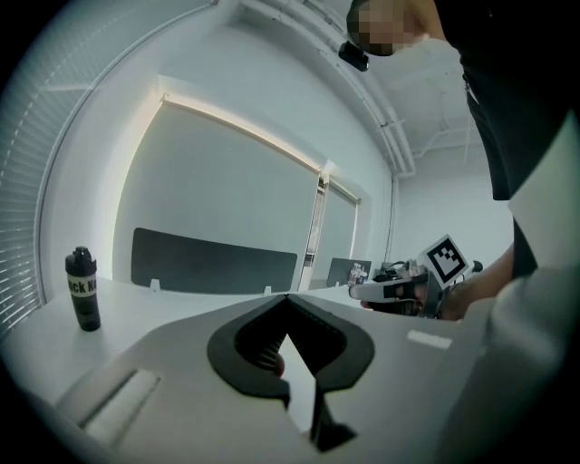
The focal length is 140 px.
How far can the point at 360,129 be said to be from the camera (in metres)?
1.499

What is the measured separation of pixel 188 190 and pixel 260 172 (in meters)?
0.453

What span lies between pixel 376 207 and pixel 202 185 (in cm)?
202.0

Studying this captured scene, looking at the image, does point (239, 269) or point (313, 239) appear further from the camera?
point (313, 239)

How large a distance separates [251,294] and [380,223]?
2043 mm

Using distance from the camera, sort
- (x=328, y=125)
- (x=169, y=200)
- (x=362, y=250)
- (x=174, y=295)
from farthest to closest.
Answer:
(x=362, y=250) > (x=328, y=125) > (x=169, y=200) > (x=174, y=295)

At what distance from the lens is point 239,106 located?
62.3 cm

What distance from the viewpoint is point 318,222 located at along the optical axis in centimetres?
127.2

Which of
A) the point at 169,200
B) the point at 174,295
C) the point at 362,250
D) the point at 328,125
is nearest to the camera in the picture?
the point at 174,295

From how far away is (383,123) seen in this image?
139.9cm

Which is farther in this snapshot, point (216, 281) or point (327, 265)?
point (327, 265)

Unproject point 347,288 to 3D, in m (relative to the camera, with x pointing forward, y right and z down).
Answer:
(1.079, 0.511, 0.502)

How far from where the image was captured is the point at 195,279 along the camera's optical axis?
20.02 inches

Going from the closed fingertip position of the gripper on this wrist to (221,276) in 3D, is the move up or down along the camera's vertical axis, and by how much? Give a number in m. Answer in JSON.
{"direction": "down", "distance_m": 0.159}

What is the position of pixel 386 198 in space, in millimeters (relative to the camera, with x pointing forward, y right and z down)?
(2097, 1741, -566)

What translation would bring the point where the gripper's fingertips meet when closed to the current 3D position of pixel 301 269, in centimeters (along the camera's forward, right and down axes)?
(99.5, 9.9, 27.0)

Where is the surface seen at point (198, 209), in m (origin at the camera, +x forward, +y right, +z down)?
(0.658, -0.482, -0.113)

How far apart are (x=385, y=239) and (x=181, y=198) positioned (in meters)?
2.763

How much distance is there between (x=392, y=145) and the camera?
67.80 inches

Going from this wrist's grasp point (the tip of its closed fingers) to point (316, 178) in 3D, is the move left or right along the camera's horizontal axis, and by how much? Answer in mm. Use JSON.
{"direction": "right", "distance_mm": 247}

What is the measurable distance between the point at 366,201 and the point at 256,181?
4.823 ft

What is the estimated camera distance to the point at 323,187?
129.7 centimetres

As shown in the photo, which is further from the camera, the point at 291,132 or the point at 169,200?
the point at 291,132

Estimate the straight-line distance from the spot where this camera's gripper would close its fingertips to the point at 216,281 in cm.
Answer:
59.1

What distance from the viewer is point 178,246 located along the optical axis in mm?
468

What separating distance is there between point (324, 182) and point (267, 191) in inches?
26.89

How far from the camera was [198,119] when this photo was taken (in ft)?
1.947
